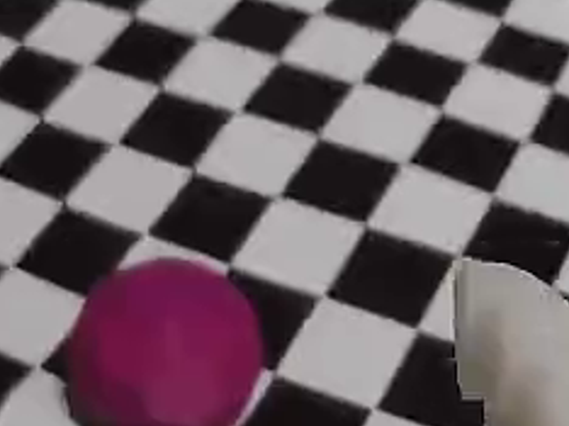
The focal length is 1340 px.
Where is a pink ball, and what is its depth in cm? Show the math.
Position in the image: (164, 354)
Endpoints: (66, 352), (261, 352)
Size in pixels = 261 - 66 = 195 px
Actual size ~ 3.3 cm
Distance from the camera = focal length * actual size / size in pixels = 1340 * 3.3 / 195 = 22.7 cm
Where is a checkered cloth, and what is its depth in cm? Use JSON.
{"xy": [331, 59], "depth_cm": 31.5}
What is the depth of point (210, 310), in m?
0.22
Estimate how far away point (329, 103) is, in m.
0.30
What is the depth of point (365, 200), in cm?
27.8
